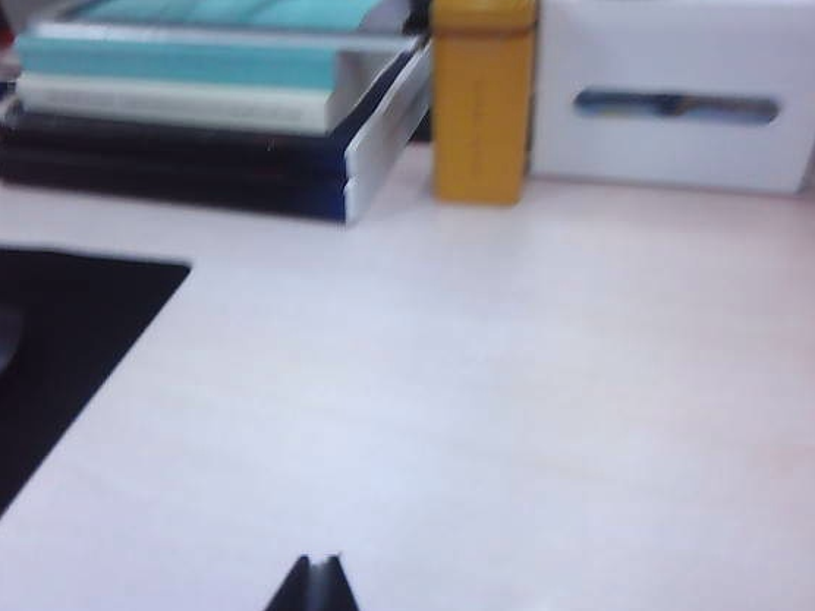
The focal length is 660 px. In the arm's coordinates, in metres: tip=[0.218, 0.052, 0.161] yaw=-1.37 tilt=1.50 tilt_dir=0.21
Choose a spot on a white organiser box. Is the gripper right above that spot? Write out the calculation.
White organiser box: at (740, 28)
Going straight down, the gripper lands: below the picture
Error right in the picture ≈ 0.206 m
Error up in the picture ≈ 0.351 m
Picture right, in the arm's axes = (cos(yaw), sin(yaw)) = (cos(-1.37), sin(-1.37)) = (0.199, -0.980)
Picture up, in the arm's axes = (-sin(yaw), cos(yaw)) = (0.980, 0.199)
Move = error right × picture right + error up × picture up = 0.206 × (0.199, -0.980) + 0.351 × (0.980, 0.199) = (0.385, -0.132) m
Goal = tip + move = (0.218, 0.052) + (0.385, -0.132) = (0.603, -0.080) m
Length of the move = √(0.385² + (-0.132)²) = 0.407 m
Lined up (within 0.02 m)? 0.407 ≥ 0.02, so no
